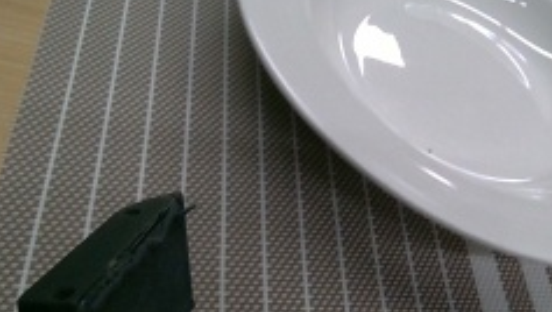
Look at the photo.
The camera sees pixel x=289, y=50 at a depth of 16 cm.
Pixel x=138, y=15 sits 21 cm from the camera.
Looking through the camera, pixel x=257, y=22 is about 16 cm away.
